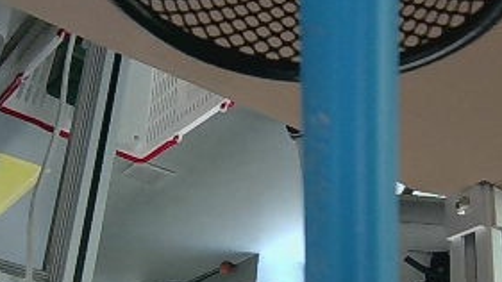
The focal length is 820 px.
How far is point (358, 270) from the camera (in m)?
0.106
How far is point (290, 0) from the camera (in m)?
0.205
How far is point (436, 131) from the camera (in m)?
0.405
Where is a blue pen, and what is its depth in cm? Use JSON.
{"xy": [351, 199], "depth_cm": 10.4}
